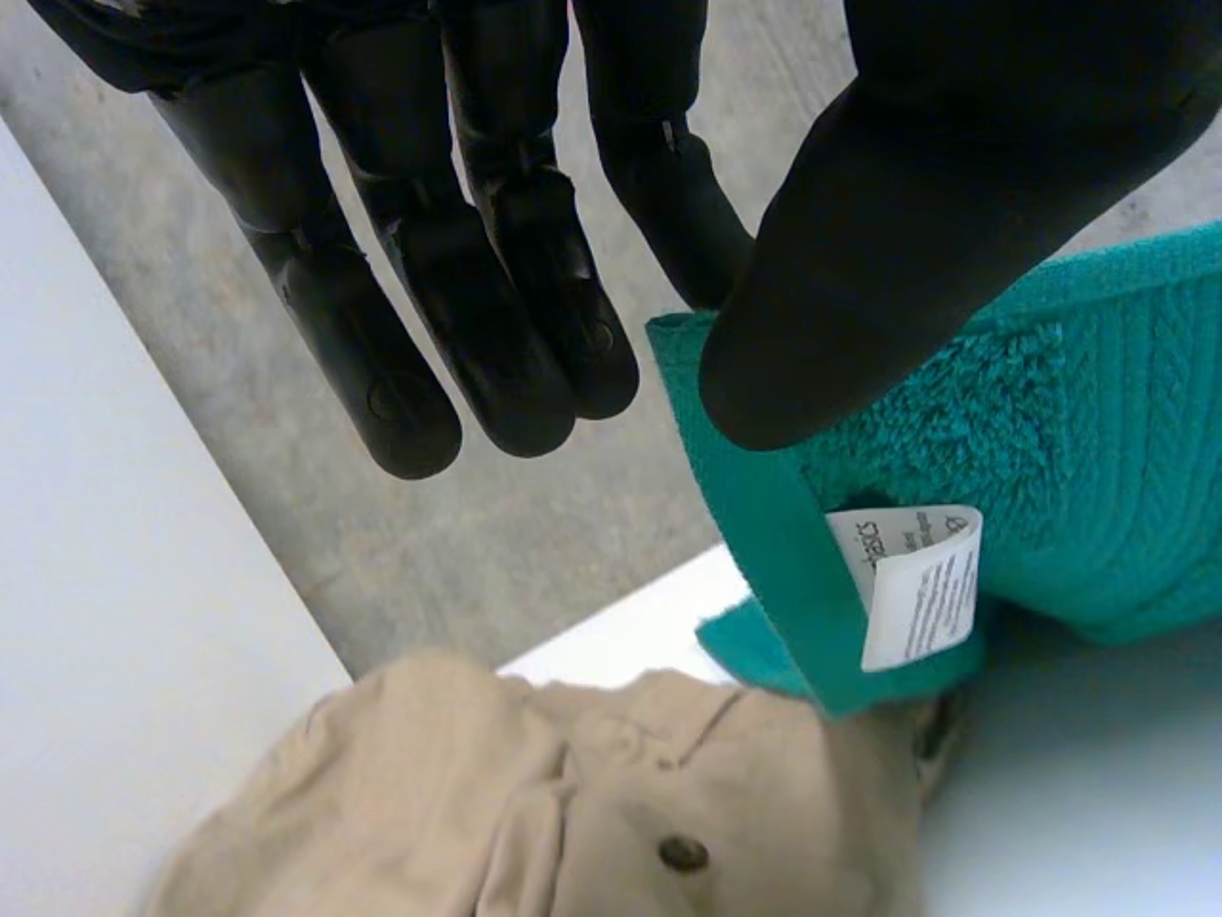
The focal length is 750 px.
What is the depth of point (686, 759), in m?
0.32
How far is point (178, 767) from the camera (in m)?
0.38
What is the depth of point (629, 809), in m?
0.25
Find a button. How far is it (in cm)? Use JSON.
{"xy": [684, 853], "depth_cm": 23.5}
